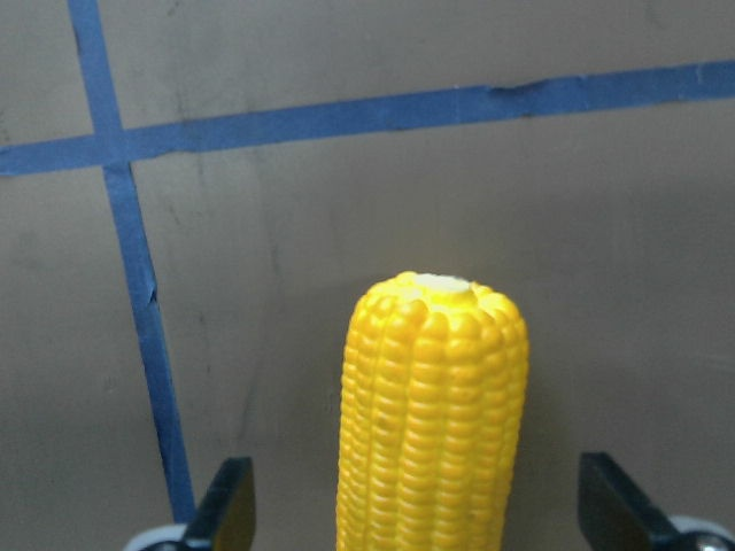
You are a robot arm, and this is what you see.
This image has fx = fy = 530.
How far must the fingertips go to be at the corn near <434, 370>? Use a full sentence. The corn near <434, 370> sits 2.0 in from the gripper's fingertips.
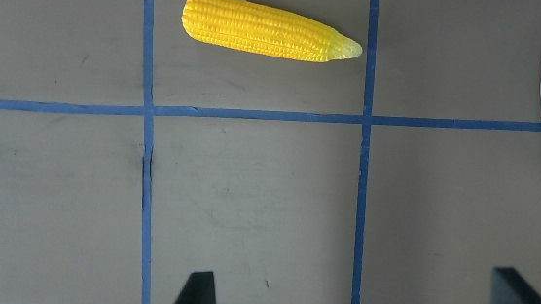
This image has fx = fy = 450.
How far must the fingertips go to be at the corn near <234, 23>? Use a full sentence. The corn near <234, 23> sits 13.0 in from the gripper's fingertips.
